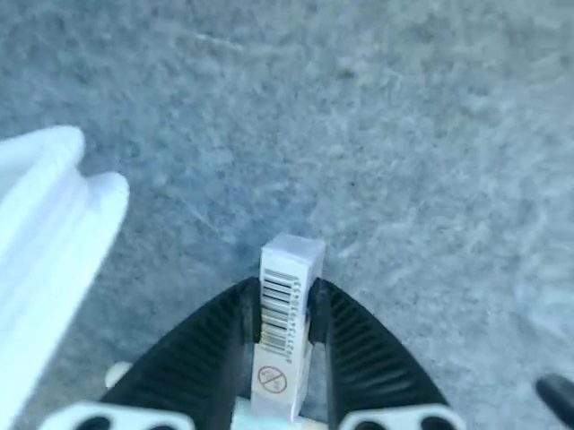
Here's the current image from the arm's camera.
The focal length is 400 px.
[request] If I'm looking through this camera, how far away is the small white barcoded block seen at 290,260? Give it in millimeters. Just the number.
[reply] 111
[request] I'd like the distance from the camera to the point at 188,283. Give it in millimeters. Just the number.
[reply] 139
[request] Which of these two is further from the camera: the point at 401,245, the point at 411,382?
[reply] point at 401,245
[request] Could you estimate how far the point at 257,89 is from the camera? Give it in millimeters. Just the number.
[reply] 117
